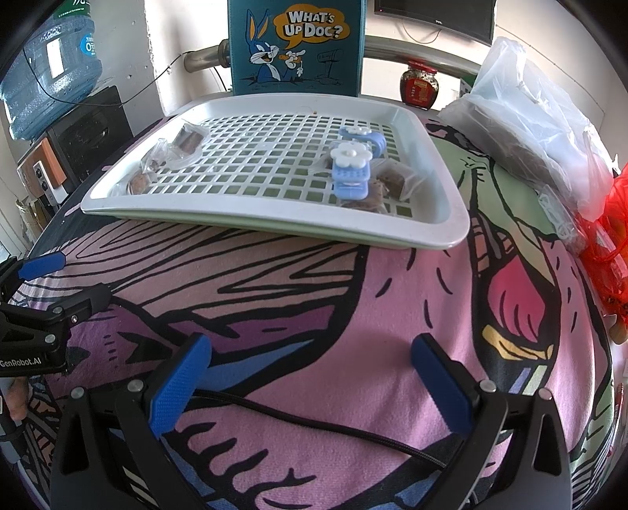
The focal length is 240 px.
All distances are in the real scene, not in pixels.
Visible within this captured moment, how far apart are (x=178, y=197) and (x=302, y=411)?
0.132m

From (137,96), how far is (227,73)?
12.84 inches

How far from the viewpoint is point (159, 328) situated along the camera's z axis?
4.52 inches

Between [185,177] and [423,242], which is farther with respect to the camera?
[185,177]

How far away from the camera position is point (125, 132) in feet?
1.202

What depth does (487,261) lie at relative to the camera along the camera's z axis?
0.141 meters

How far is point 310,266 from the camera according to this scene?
141mm

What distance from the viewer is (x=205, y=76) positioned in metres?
0.472

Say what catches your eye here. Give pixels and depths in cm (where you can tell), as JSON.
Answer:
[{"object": "red mesh bag", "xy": [612, 231]}, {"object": "white slotted tray", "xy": [274, 207], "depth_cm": 11.6}, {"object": "blue flower clips", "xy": [350, 170], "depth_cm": 11.9}, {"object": "clear plastic bag", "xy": [530, 117]}, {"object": "black cable", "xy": [315, 423]}]

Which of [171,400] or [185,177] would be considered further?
[185,177]

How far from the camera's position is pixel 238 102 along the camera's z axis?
10.84 inches

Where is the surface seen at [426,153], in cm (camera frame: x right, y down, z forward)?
(9.6, -9.4, 16.9)

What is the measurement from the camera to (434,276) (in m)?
0.135

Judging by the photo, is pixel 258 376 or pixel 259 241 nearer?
pixel 258 376

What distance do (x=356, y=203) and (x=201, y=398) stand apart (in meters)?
0.133

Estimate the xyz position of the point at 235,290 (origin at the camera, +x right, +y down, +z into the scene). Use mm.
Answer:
(-43, 14, 131)

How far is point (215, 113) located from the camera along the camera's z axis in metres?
0.285

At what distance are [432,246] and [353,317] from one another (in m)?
0.054
